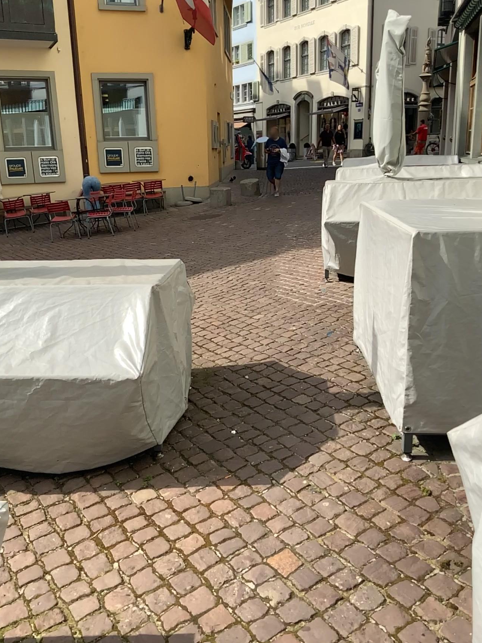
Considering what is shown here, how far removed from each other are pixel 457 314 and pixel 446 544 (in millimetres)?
932

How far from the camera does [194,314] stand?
4918 mm

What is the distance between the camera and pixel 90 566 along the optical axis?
7.19 feet

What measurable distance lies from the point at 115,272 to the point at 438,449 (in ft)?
5.67

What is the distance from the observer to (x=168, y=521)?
2.40 m

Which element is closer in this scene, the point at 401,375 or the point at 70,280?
the point at 401,375

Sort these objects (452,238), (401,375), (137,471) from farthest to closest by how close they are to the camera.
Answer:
1. (137,471)
2. (401,375)
3. (452,238)

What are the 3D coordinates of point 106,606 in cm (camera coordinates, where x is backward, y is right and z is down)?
(-200, -45, 95)

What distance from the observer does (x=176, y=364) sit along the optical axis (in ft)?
10.2

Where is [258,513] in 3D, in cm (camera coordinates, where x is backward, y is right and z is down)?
(-239, 7, 77)

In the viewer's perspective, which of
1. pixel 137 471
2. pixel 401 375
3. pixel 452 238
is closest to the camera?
pixel 452 238

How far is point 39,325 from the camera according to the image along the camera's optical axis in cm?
273

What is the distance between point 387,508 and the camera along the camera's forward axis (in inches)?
91.8

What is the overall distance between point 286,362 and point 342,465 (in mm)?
1268

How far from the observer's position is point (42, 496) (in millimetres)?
2674

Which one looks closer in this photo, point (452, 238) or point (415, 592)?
point (415, 592)

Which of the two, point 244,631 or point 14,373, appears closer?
point 244,631

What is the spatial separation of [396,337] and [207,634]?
56.8 inches

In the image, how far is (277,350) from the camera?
4052 millimetres

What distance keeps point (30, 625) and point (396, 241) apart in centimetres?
199

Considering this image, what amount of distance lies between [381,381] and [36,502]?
1717 mm

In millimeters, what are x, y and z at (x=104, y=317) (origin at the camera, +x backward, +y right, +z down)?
(-2728, -627, -19)

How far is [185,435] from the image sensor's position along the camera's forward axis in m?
3.11
